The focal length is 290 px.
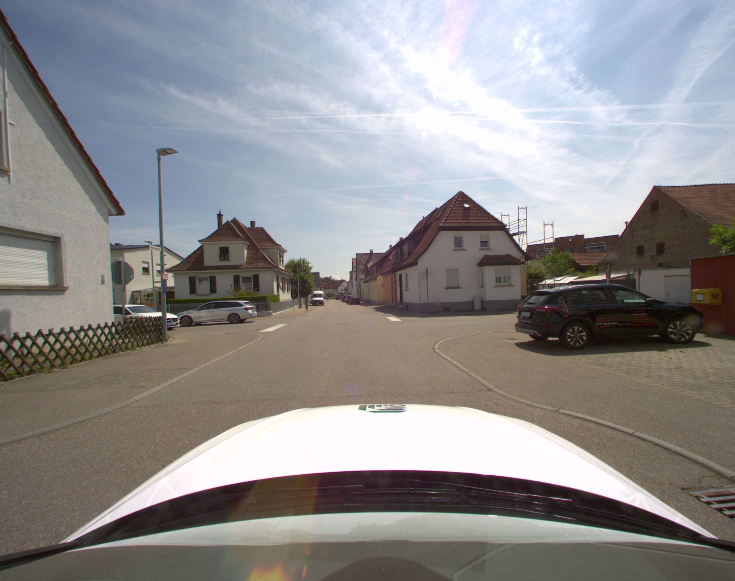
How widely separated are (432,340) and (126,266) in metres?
12.2

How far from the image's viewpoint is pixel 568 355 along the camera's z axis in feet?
21.8

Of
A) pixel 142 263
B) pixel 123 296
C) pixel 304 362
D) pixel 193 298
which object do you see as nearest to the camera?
pixel 304 362

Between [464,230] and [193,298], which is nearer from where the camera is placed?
[464,230]

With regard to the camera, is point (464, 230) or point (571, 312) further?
point (464, 230)

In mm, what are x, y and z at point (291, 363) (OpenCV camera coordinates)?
(-1705, 1627, 6637)

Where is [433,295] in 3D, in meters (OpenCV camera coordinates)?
(4.95, 0.34, 21.44)

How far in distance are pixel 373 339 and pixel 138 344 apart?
6949mm

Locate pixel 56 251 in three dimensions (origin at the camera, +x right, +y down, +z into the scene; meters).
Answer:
(-8.70, -1.06, 8.53)

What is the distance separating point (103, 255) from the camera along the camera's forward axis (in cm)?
991

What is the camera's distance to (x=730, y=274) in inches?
316

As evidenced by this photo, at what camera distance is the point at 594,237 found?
226 ft

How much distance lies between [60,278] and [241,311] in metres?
9.77

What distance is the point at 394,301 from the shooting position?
2957 centimetres

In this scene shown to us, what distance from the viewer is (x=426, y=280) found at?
21.4m

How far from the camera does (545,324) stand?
7.39 m

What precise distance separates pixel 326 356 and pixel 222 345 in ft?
13.1

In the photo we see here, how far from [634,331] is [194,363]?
10.8m

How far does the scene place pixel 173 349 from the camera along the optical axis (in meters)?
8.65

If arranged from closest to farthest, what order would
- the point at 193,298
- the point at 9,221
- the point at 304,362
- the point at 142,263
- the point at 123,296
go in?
the point at 304,362, the point at 9,221, the point at 123,296, the point at 193,298, the point at 142,263

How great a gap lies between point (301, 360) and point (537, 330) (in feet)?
20.0

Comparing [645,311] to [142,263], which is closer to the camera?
[645,311]

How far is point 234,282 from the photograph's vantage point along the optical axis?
28.7 m
